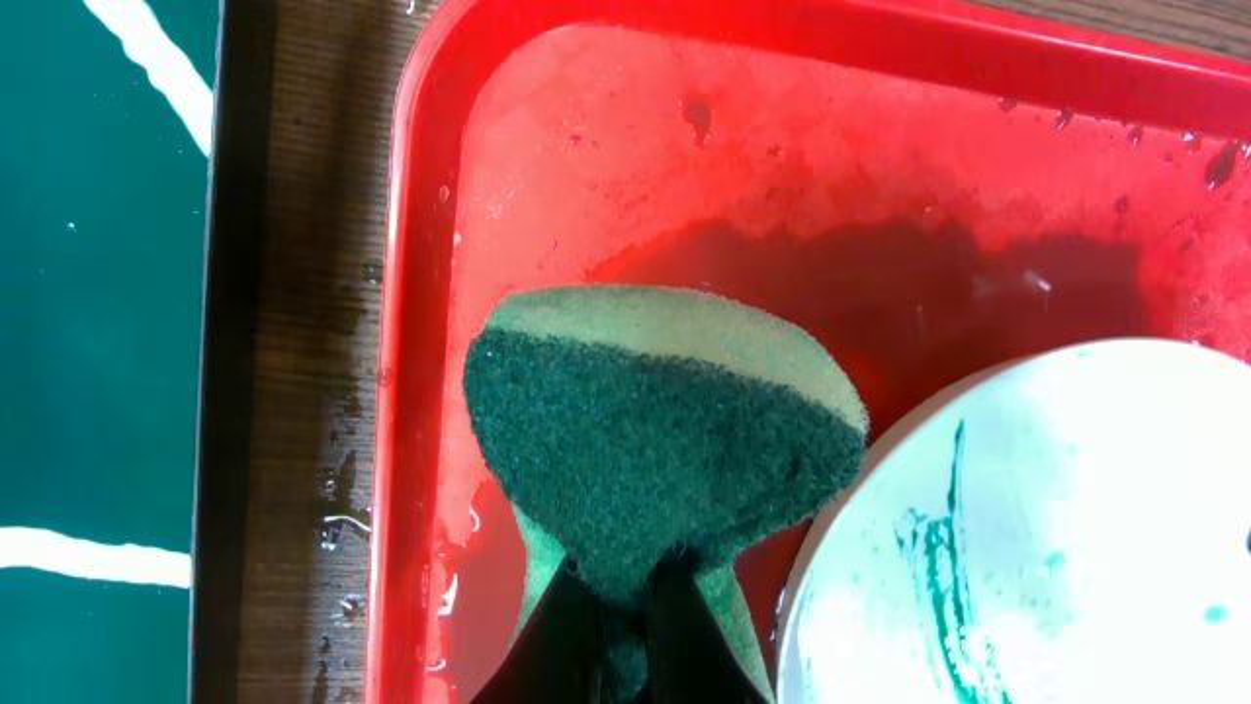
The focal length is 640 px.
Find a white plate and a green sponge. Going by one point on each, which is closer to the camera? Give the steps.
White plate: pixel (1023, 575), depth: about 20.2 cm
Green sponge: pixel (667, 411), depth: about 7.6 cm
Compare the depths: 7.6 < 20.2
Closer: green sponge
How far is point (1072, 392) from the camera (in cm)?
18.7
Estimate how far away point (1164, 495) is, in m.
0.20
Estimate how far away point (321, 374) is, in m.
0.16
